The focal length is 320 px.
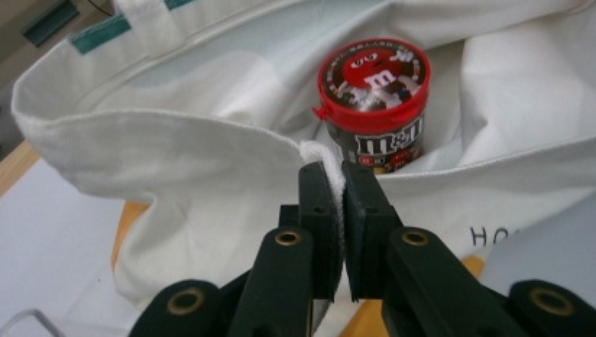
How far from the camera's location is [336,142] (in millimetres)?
204

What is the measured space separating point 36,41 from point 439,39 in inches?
56.07

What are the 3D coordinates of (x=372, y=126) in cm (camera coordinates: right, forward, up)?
(4.1, 17.2, 2.3)

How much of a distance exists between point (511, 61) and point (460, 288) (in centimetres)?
20.8

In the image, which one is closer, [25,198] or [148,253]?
[148,253]

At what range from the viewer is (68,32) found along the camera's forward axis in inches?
47.40

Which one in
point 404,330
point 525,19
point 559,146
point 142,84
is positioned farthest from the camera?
point 525,19

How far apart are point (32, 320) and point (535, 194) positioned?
336mm

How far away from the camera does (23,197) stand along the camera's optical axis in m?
0.306

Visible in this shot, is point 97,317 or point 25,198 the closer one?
point 97,317

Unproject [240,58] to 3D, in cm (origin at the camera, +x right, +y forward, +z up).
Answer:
(-3.9, 21.4, 7.5)

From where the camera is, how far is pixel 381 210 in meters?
0.078

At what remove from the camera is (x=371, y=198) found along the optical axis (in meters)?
0.084

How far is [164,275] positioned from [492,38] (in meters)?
0.266

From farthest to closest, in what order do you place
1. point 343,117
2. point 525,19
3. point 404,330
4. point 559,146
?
point 525,19 > point 343,117 > point 559,146 > point 404,330

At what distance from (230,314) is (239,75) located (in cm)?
18.2

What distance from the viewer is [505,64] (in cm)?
20.3

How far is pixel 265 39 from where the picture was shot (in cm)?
21.5

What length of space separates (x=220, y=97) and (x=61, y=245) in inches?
7.43

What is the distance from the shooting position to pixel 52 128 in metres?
0.136

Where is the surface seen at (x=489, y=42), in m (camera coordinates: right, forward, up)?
(0.134, 0.216, 0.088)

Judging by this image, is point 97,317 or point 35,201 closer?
point 97,317

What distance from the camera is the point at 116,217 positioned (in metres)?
0.263
